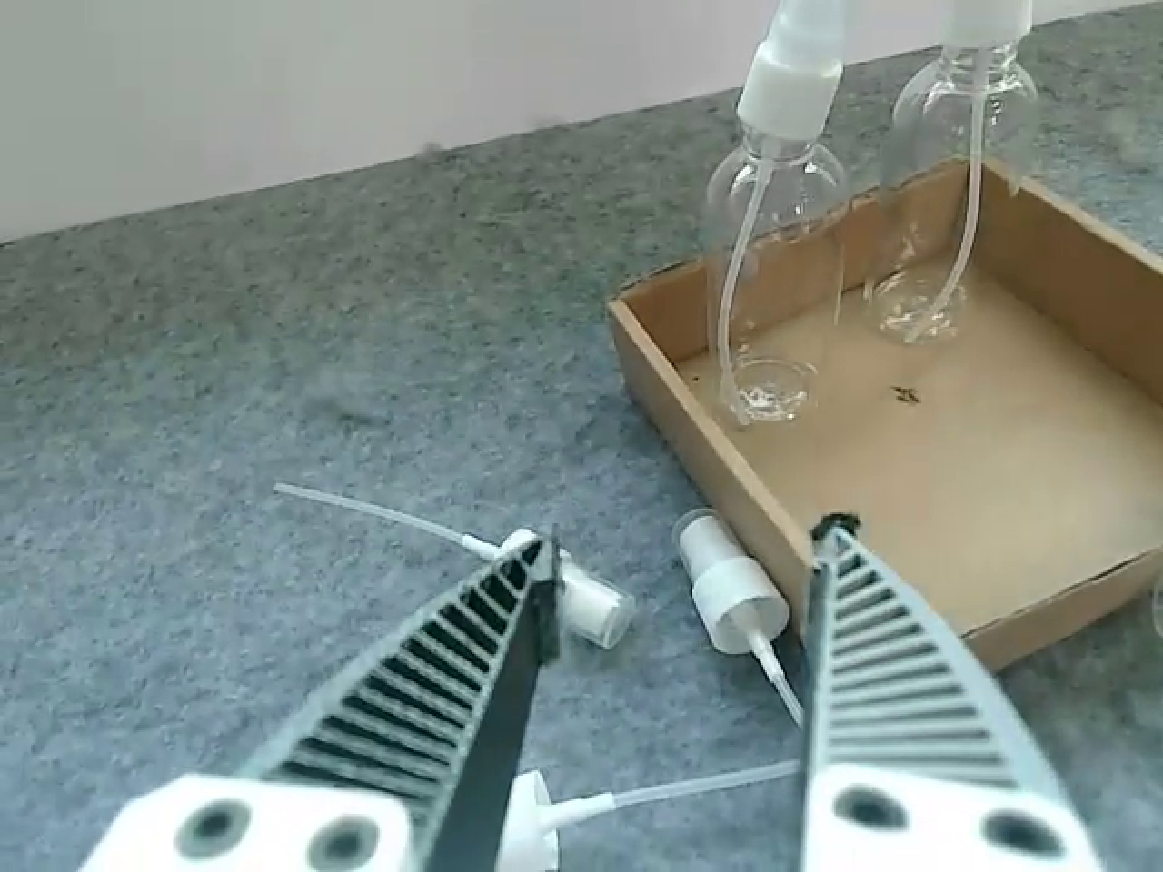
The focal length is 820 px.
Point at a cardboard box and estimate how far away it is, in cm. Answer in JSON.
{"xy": [1007, 491], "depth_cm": 25.5}
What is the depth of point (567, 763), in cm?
22.3
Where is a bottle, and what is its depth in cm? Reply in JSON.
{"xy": [776, 191], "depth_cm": 22.5}
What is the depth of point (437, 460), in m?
0.300
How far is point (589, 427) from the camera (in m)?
0.299
